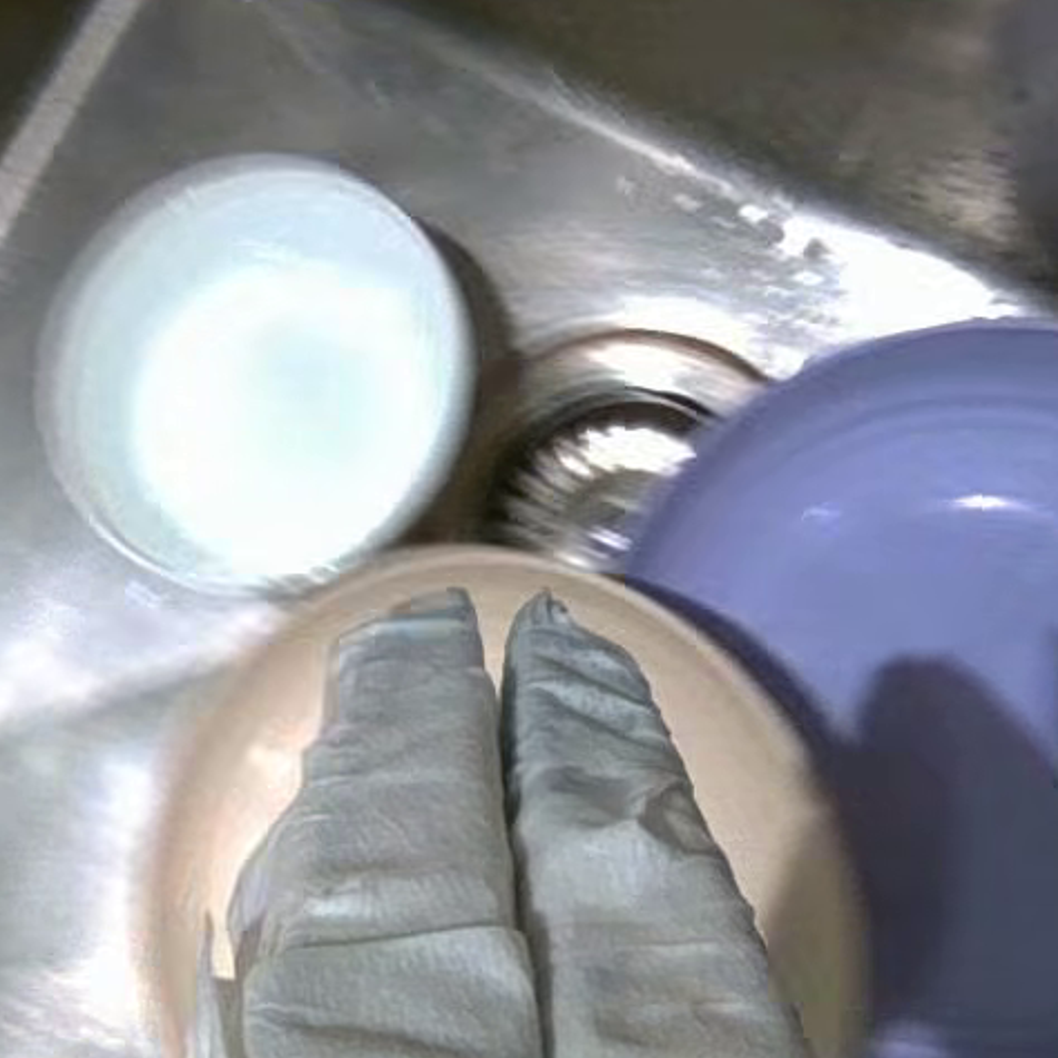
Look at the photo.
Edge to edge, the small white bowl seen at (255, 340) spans twelve centimetres.
